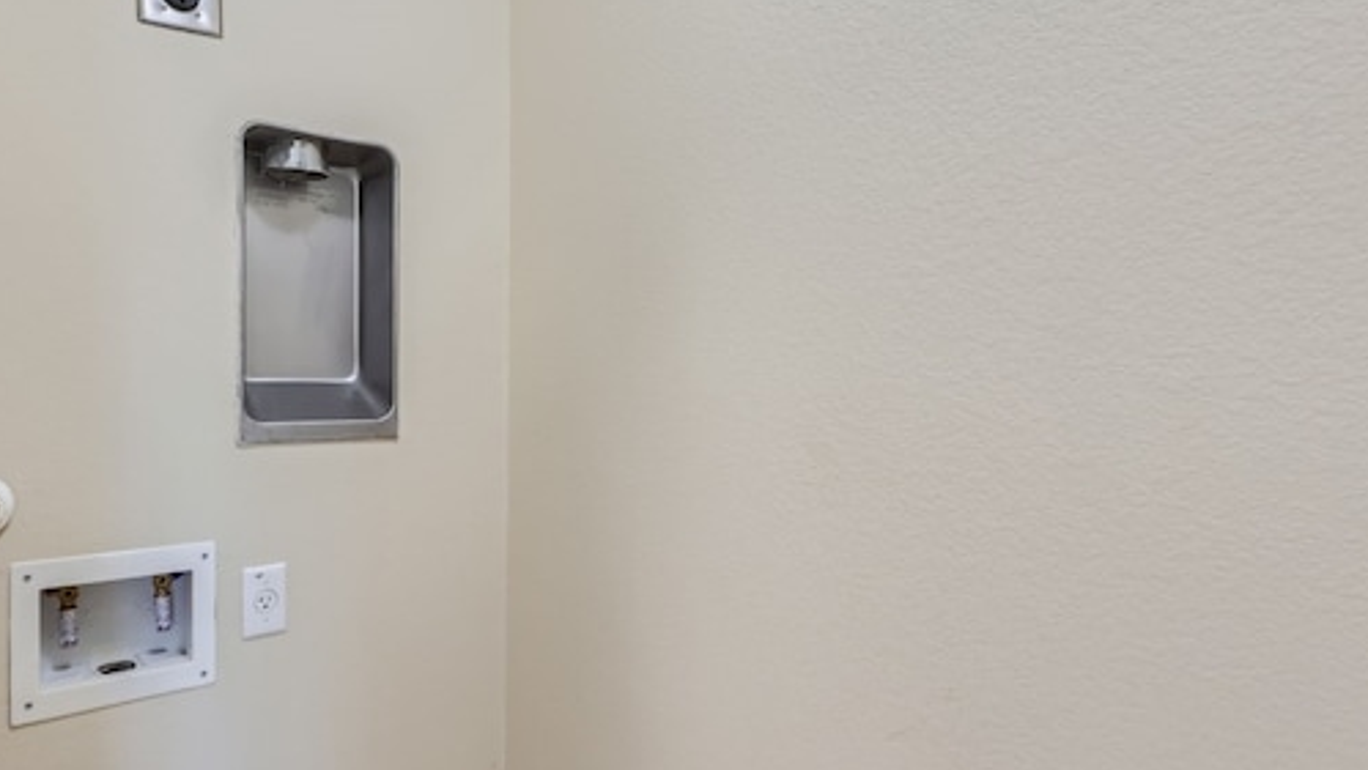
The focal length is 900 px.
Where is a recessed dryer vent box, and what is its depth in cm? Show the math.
Location: (316, 289)
Edges: (313, 132), (322, 439)
Size in the image = sqrt((322 - 313)^2 + (439 - 132)^2) = 307 px
Real size: about 48.6 cm
Depth = focal length * real size / size in the image = 900 * 48.6 / 307 = 142.5 cm
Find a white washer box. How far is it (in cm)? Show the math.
Location: (111, 628)
Edges: (12, 664), (212, 593)
Size in the image = sqrt((212 - 12)^2 + (664 - 593)^2) = 212 px
Real size: about 29.1 cm
Depth = focal length * real size / size in the image = 900 * 29.1 / 212 = 123.5 cm
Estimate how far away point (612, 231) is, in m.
1.351
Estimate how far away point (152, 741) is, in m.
1.247
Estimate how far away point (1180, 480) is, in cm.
81.8
